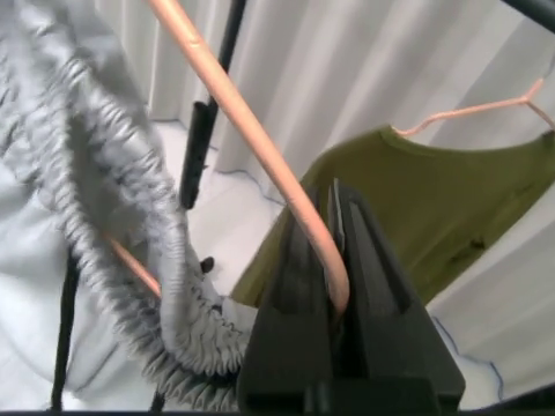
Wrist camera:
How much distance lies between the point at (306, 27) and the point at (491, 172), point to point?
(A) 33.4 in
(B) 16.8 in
(A)
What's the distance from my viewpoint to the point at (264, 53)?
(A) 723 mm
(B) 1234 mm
(B)
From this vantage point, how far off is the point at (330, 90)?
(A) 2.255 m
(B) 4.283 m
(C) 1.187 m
(C)
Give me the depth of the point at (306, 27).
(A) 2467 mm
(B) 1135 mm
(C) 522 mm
(B)
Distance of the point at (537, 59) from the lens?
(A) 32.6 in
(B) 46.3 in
(A)
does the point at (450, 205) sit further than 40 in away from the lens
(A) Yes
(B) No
(B)
